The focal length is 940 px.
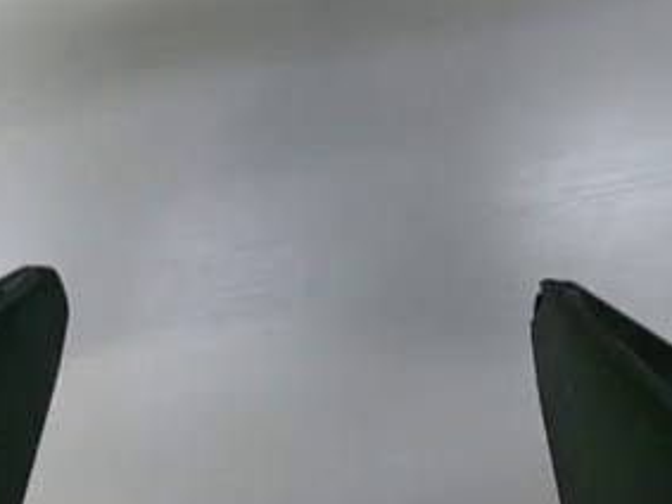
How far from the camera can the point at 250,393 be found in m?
0.25

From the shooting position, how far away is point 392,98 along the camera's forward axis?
0.23m

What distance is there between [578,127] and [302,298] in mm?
84

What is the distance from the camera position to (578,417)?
12.4cm

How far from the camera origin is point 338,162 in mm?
233

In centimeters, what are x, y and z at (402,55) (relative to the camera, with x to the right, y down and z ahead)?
(1.6, -4.8, 22.5)

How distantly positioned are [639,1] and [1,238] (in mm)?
169

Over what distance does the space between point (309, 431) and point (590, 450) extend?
0.493 ft

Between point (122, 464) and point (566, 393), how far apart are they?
0.16 metres

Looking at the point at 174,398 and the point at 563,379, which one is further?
the point at 174,398

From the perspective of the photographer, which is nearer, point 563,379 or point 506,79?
point 563,379

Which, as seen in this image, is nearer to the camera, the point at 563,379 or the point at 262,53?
the point at 563,379

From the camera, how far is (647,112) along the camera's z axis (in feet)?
0.80

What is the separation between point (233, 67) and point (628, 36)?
10.0cm

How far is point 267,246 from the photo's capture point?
0.782ft

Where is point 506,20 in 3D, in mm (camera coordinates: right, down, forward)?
(42, -57, 226)

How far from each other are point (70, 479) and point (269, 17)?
134 mm

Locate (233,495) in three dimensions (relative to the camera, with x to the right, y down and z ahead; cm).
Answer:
(-2.8, 6.7, 26.4)

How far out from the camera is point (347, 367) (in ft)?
0.84

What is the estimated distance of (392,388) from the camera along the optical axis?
0.26m

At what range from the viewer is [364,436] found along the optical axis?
0.867ft
